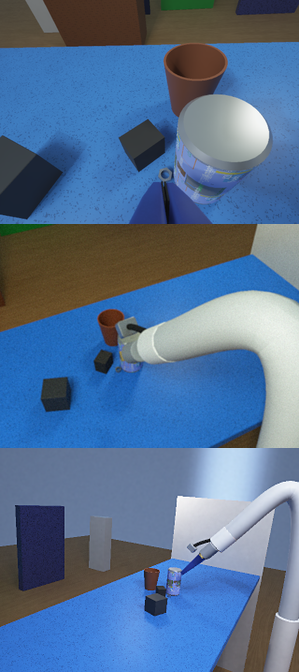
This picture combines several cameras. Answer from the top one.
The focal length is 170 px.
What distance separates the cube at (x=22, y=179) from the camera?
roughly 18.4 centimetres
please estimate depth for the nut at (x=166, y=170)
roughly 22.2 centimetres
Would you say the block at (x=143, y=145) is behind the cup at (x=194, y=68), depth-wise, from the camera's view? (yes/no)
no
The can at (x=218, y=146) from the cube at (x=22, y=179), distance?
roughly 20.1 centimetres
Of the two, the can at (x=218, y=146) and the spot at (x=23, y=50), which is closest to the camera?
the can at (x=218, y=146)
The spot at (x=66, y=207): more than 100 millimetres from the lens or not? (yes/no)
yes
